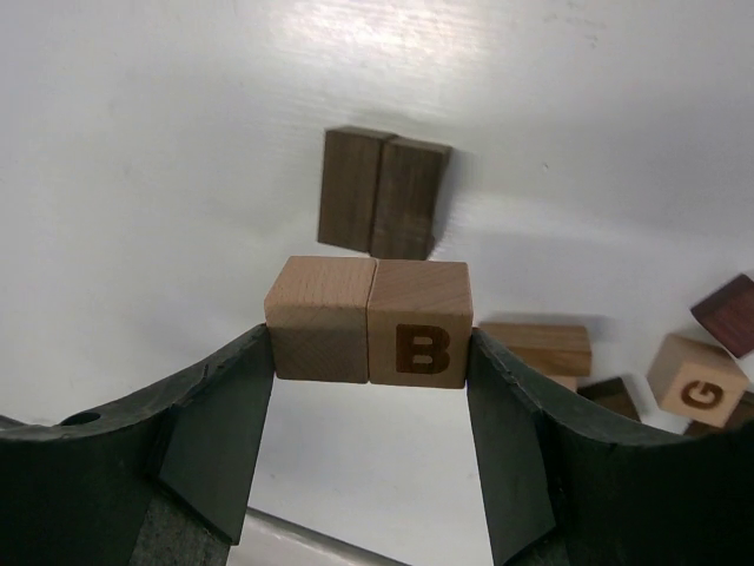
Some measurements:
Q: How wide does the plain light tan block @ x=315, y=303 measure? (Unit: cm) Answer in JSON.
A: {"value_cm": 3.1}
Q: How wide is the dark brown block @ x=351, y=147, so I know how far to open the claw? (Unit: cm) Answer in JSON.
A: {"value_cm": 2.9}
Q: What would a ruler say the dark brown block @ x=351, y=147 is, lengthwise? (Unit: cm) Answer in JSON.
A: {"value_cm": 6.0}
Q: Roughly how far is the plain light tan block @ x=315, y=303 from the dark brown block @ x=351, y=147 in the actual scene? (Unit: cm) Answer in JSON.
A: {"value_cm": 11.3}
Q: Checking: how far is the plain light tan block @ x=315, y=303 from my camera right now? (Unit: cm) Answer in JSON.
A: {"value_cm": 13.7}
